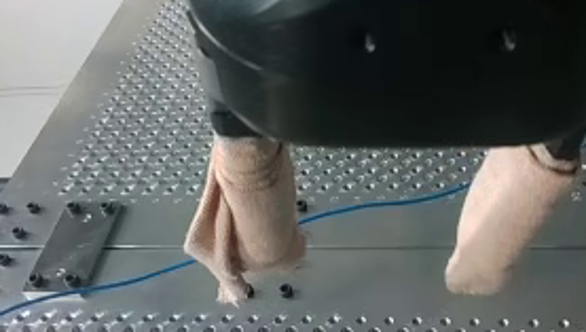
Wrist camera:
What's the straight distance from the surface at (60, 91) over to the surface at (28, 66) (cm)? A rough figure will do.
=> 10 centimetres
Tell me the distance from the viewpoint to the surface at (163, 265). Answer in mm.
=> 521 millimetres
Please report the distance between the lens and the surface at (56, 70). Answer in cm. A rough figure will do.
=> 187 centimetres
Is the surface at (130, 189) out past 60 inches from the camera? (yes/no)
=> no
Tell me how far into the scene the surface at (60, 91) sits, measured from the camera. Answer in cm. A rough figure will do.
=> 191 centimetres
